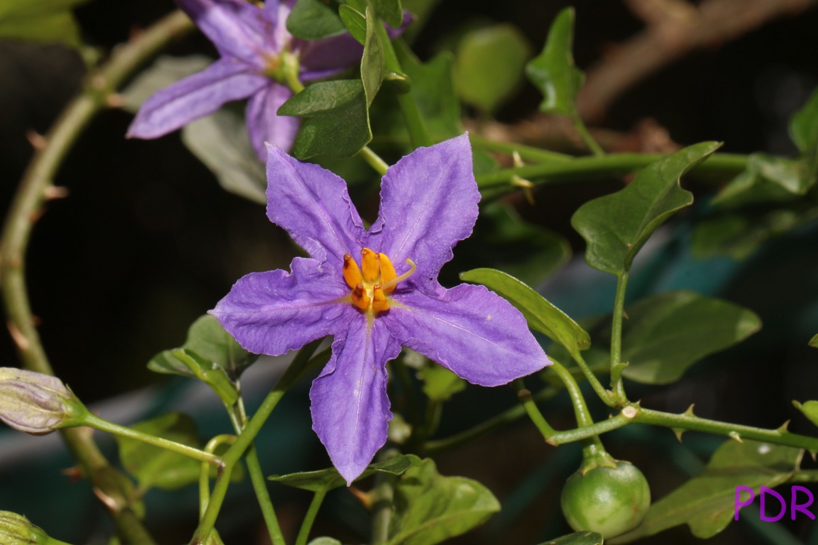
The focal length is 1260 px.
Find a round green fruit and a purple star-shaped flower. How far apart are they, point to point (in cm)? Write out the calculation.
Round green fruit: pixel (606, 499), depth ~ 13.8 cm
Purple star-shaped flower: pixel (377, 291), depth ~ 14.4 cm
Offset across the image ~ 3.4 cm
Depth offset = 14.4 - 13.8 = 0.6 cm
Distance = sqrt(offset across the image**2 + depth offset**2) = sqrt(3.4**2 + 0.6**2) = 3.5 cm
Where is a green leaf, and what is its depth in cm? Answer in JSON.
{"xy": [670, 335], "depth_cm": 16.7}
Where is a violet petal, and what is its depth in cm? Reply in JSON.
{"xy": [354, 396], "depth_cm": 13.9}
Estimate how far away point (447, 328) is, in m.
0.141
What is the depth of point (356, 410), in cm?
13.8
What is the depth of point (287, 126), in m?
0.171
